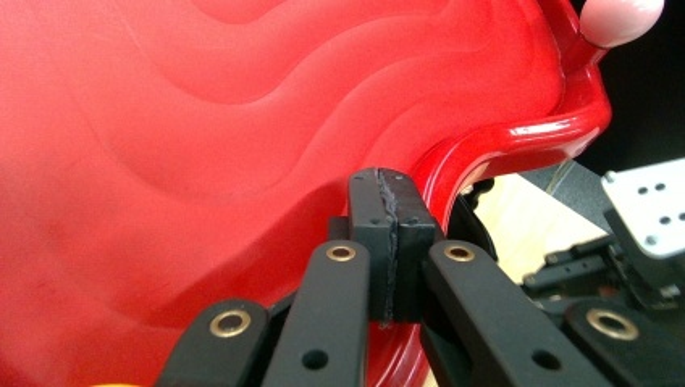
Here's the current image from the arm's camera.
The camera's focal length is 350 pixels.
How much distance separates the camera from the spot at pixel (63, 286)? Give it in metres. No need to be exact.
It's about 0.08 metres away.
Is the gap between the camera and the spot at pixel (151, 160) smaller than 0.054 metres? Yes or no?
no
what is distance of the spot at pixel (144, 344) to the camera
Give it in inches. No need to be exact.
The spot at pixel (144, 344) sits about 3 inches away.
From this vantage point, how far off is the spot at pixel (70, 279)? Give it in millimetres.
It's about 78 millimetres away.
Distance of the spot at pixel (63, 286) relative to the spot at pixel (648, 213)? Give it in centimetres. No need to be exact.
23 centimetres or so.
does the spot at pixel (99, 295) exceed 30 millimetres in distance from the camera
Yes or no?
yes
